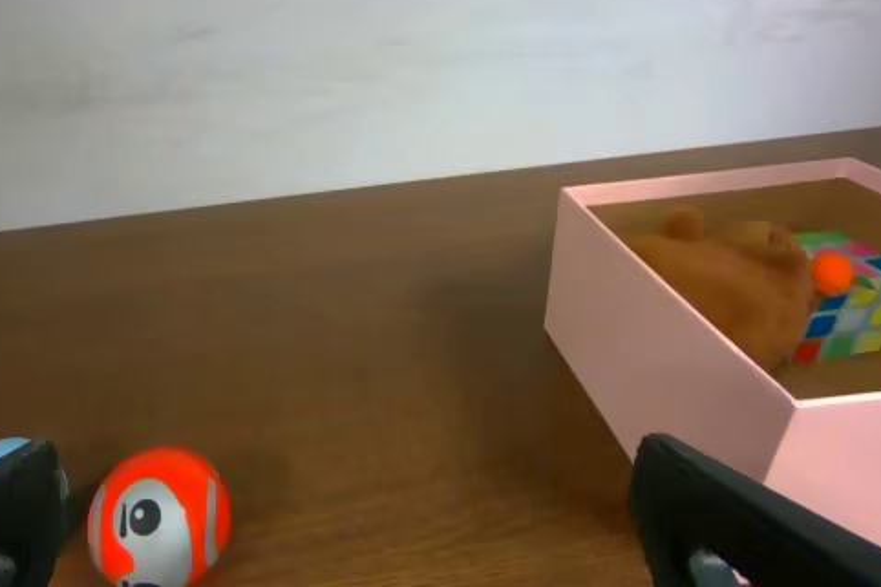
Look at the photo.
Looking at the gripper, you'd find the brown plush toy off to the right in this shot.
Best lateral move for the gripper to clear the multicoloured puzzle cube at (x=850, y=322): left.
